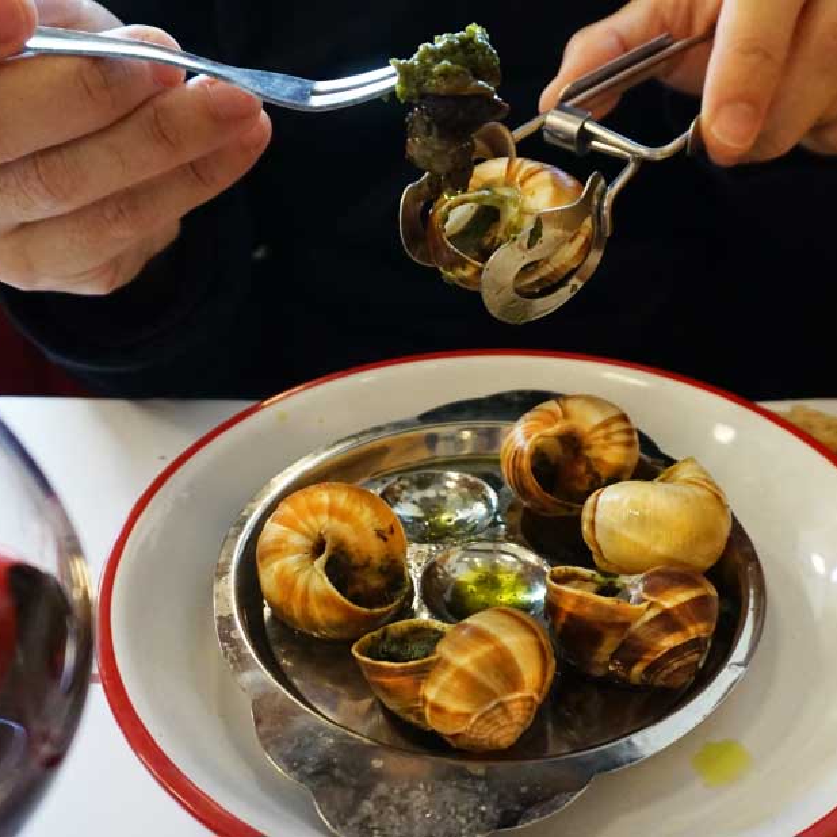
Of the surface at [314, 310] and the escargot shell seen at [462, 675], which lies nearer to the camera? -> The escargot shell seen at [462, 675].
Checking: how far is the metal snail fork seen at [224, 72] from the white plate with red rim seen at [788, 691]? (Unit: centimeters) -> The distance is about 21.2 cm.
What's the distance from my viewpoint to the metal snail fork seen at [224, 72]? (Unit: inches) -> Close to 12.3 in.
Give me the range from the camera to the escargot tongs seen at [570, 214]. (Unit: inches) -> I'd estimate 12.4 in.
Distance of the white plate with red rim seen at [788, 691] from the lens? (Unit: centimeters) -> Its depth is about 31.4 cm.
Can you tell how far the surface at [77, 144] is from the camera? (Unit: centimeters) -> The depth is 33.7 cm.
